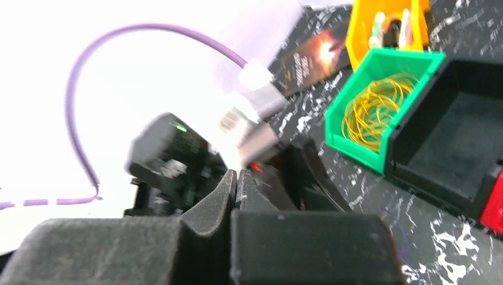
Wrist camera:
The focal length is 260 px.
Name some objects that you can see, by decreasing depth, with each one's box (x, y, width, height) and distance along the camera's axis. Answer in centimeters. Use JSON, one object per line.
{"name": "purple thread", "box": [0, 23, 247, 187], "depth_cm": 62.1}
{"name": "yellow plastic bin", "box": [346, 0, 84, 71], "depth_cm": 53.6}
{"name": "white tube", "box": [368, 12, 18, 36], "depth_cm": 52.6}
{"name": "white tube", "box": [398, 9, 14, 40], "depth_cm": 49.0}
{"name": "green plastic bin", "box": [325, 48, 120, 126], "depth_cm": 44.1}
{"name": "yellow string bundle", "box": [342, 74, 76, 77], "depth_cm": 43.9}
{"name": "black plastic bin", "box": [385, 58, 118, 162], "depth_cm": 36.2}

